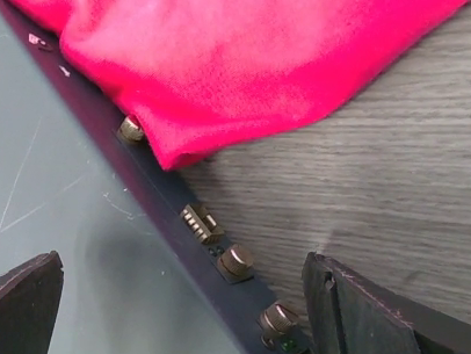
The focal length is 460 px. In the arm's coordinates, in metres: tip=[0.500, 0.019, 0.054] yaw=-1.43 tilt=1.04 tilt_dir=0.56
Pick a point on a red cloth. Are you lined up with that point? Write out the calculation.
Red cloth: at (224, 37)
Where the gripper would land if lowered straight down: (182, 265)
Gap right in the picture ≈ 0.007 m
Gap up in the picture ≈ 0.080 m
Picture right, in the arm's axes = (cos(yaw), sin(yaw)) = (cos(-1.43), sin(-1.43)) = (0.140, -0.990)
Picture up, in the arm's axes = (-sin(yaw), cos(yaw)) = (0.990, 0.140)
Move = gap right * picture right + gap up * picture up = 0.007 * (0.140, -0.990) + 0.080 * (0.990, 0.140) = (0.080, 0.004) m
Goal = tip + move = (0.500, 0.019) + (0.080, 0.004) = (0.580, 0.023) m
Distance to move = sqrt(0.080^2 + 0.004^2) = 0.080 m
Lined up (within 0.02 m)? 0.080 >= 0.02, so no
